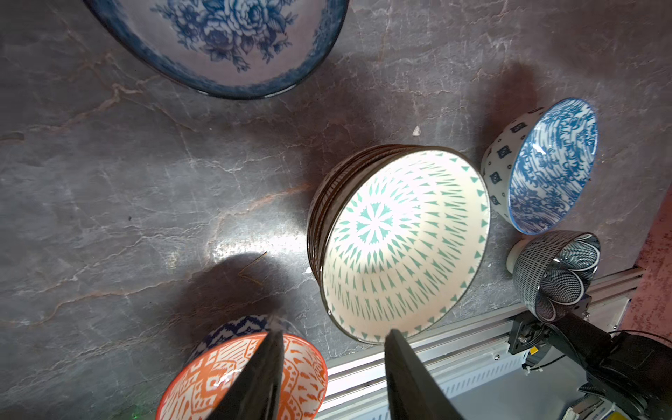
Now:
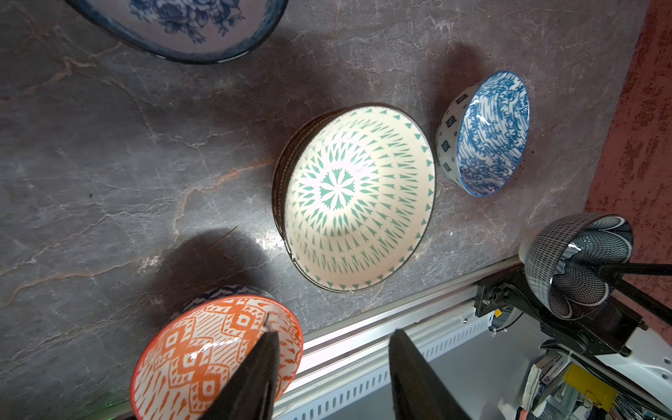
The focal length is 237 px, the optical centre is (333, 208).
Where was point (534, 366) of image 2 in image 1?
[571, 410]
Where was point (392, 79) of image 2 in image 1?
[438, 102]
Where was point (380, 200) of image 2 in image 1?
[421, 237]
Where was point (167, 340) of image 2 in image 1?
[193, 365]
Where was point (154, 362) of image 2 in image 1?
[179, 389]
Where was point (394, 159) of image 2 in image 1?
[442, 197]
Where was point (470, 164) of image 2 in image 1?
[518, 194]
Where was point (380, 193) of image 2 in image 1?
[421, 229]
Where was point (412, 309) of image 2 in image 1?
[440, 342]
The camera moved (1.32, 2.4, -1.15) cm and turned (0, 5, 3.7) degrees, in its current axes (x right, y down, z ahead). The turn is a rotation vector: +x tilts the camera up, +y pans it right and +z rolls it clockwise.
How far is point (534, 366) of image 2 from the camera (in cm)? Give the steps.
In image 1: (571, 410)
Lens distortion: small, but non-square pixels can throw off triangulation
Depth by eye ≈ 63.5 cm
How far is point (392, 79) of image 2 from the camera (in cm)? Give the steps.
In image 1: (438, 102)
Lens distortion: small, but non-square pixels can throw off triangulation
Depth by eye ≈ 24.0 cm
